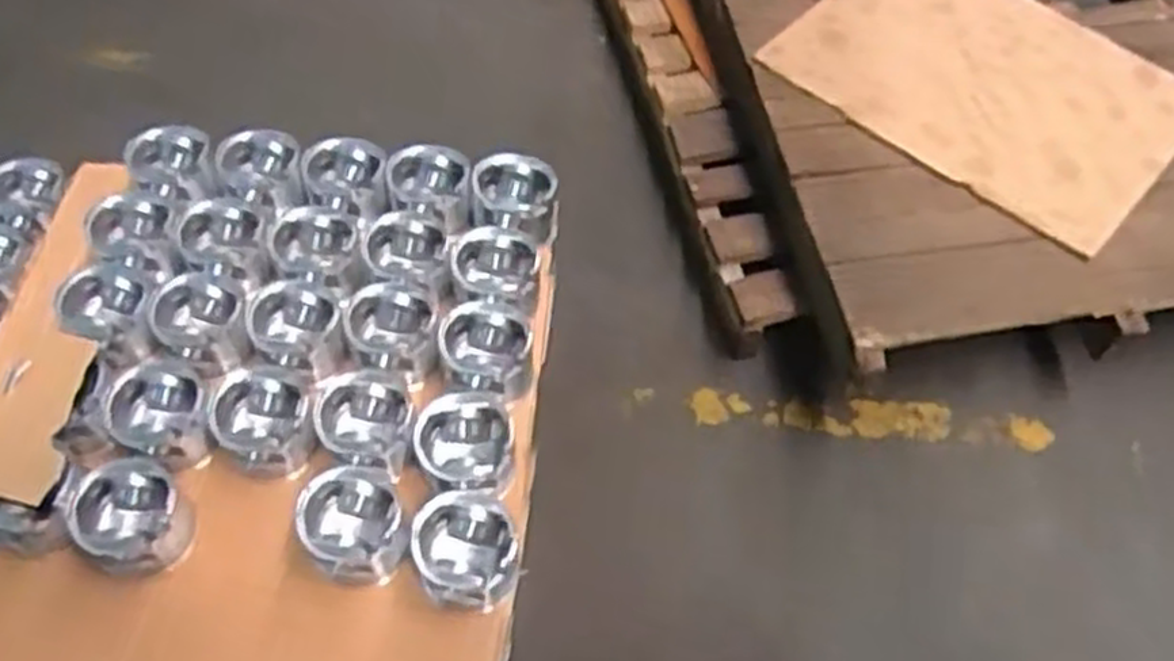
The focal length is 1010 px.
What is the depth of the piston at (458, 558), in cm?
112.3
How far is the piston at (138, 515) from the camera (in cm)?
113.5
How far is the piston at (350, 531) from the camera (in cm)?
113.1
